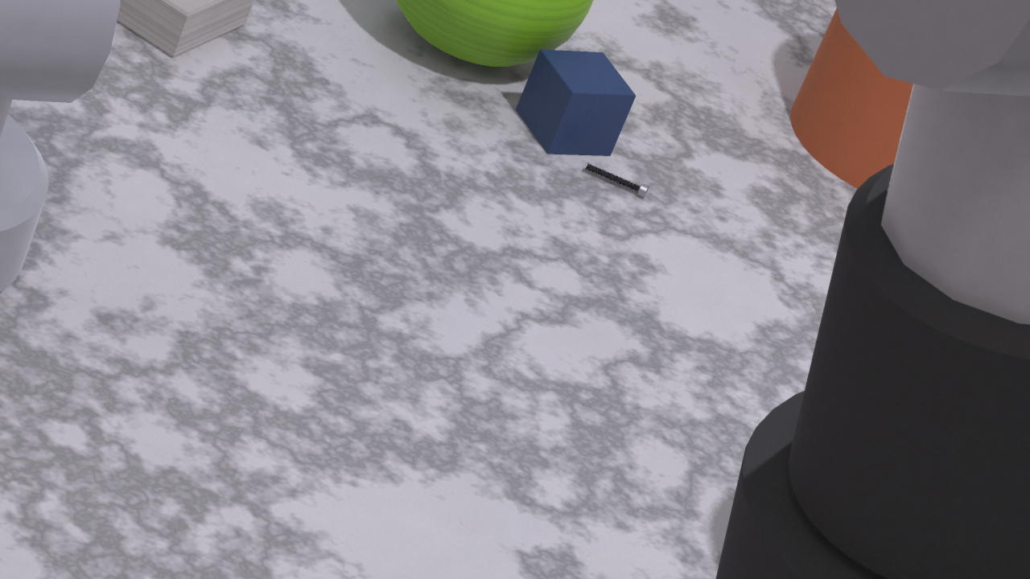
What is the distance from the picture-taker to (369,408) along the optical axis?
1.26 meters

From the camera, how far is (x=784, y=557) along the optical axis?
0.72 meters

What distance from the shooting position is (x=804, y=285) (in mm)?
1413

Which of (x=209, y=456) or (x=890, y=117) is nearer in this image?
(x=209, y=456)

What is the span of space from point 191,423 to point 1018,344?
570 millimetres

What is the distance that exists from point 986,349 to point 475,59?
0.78m

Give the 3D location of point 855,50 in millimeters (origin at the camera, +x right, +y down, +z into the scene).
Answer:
(125, -87, 1471)

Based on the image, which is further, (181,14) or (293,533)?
(181,14)

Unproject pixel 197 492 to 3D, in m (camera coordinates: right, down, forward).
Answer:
(-0.094, 0.060, 1.190)

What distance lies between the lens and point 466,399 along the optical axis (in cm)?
128.0

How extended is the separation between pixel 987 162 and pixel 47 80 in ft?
1.87

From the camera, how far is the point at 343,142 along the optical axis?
54.53 inches

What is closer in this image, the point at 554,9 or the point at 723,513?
the point at 723,513

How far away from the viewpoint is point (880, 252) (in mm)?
693

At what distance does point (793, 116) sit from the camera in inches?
59.38

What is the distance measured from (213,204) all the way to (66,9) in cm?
15.6

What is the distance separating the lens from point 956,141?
0.67 metres

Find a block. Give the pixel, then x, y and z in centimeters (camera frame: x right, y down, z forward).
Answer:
(575, 103), at (2.1, -6.6, 141.7)
